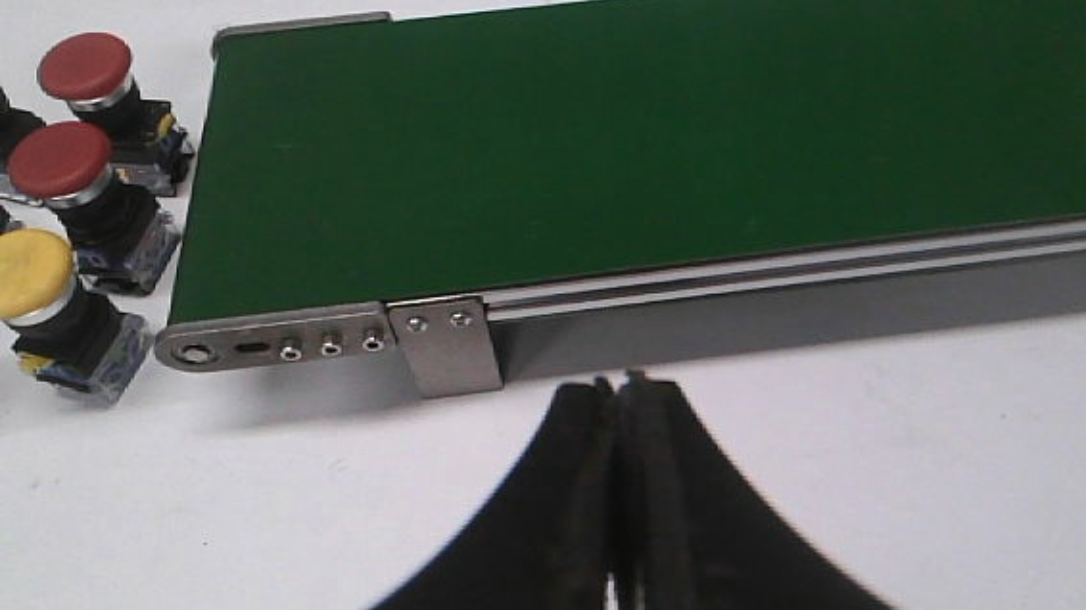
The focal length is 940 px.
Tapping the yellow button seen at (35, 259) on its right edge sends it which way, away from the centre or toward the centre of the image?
Away from the centre

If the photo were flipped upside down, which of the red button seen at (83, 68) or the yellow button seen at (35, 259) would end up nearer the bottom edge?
The red button

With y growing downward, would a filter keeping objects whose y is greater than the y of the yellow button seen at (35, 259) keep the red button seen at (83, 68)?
No

